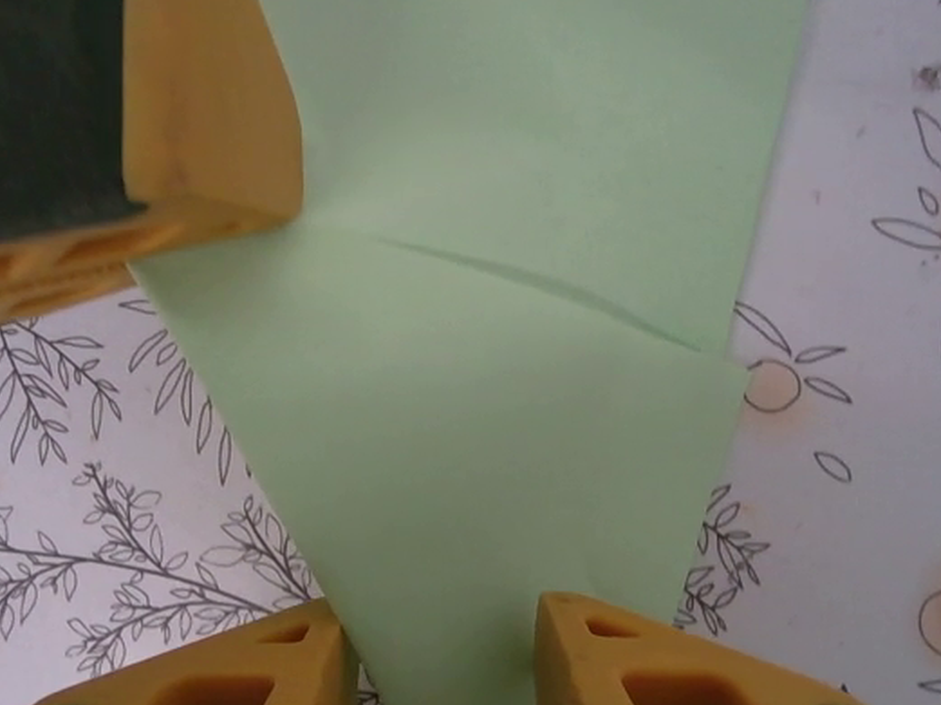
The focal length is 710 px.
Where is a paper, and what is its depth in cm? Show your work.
Pixel: (470, 445)
Opposite edges: (306, 553), (673, 343)
Span in the image = √((673 − 306)² + (553 − 343)²) = 423 px
Real span ≈ 6.4 cm
Distance from the camera = focal length × real span / span in the image = 710 × 6.4 / 423 = 10.7 cm
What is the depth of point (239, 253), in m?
0.111
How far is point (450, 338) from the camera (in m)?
0.108
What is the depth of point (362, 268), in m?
0.110
